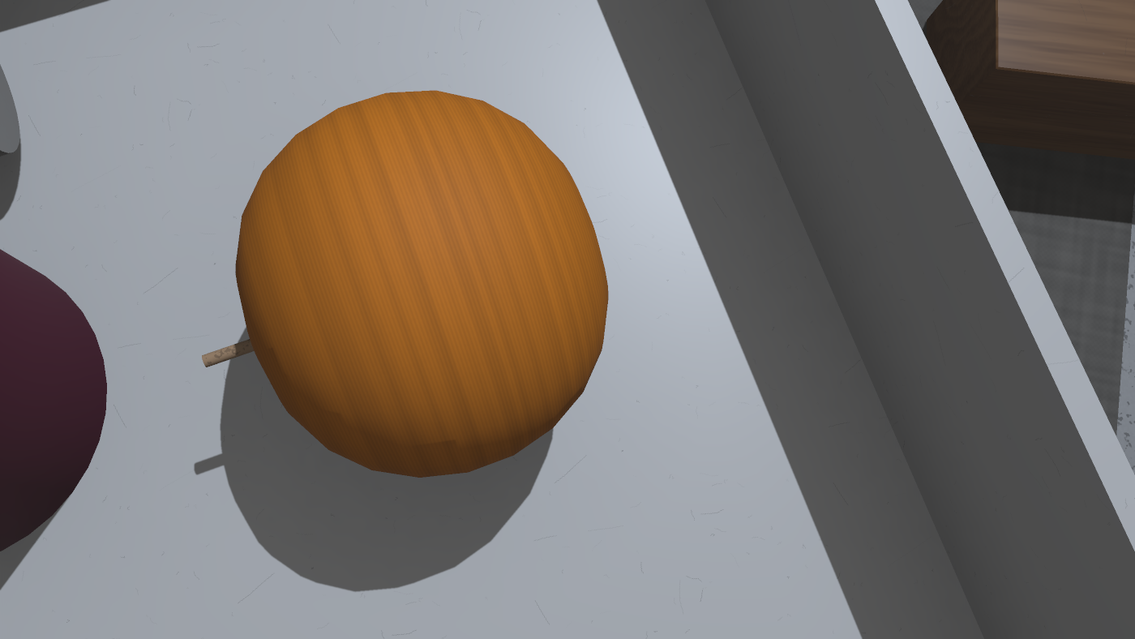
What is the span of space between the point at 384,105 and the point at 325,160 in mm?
16

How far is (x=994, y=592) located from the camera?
0.719 ft

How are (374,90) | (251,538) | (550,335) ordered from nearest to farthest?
(550,335) → (251,538) → (374,90)

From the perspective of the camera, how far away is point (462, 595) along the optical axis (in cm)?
22.6

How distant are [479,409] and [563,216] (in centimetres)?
3.7

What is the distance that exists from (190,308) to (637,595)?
0.121 meters

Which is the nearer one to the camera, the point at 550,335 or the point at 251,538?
the point at 550,335

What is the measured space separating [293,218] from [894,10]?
0.112 meters

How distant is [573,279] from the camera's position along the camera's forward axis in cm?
17.9

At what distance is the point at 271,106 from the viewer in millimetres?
248

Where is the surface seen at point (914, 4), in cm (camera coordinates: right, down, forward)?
(9.1, -8.3, 26.9)

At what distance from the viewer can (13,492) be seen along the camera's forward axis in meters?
0.200

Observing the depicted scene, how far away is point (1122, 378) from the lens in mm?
251

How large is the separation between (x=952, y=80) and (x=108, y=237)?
0.204 meters

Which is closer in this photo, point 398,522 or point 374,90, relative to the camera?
point 398,522

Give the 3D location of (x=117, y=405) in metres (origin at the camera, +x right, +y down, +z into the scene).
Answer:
(-0.101, 0.019, 0.230)

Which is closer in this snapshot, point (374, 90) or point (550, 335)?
point (550, 335)

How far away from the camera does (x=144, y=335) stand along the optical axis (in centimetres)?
23.4

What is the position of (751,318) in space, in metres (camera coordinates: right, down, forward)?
(0.044, 0.000, 0.245)

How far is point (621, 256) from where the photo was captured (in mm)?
246

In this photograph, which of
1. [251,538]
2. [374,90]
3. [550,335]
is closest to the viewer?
[550,335]

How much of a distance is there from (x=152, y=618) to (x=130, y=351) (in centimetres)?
5.9

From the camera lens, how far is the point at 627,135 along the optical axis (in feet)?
0.829
